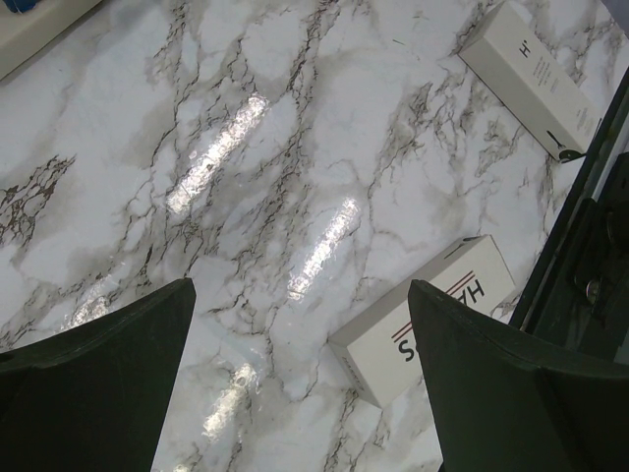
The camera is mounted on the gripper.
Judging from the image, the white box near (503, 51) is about 6.6 inches long.
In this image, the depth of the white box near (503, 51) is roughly 14.1 inches.
